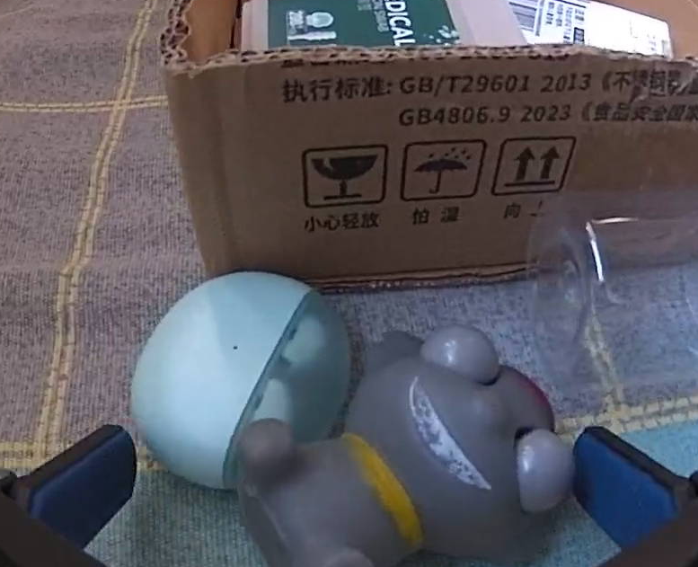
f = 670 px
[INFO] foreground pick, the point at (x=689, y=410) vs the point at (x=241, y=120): The point at (x=241, y=120).
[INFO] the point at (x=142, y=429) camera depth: 15.2cm.
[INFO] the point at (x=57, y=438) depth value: 16.1cm.
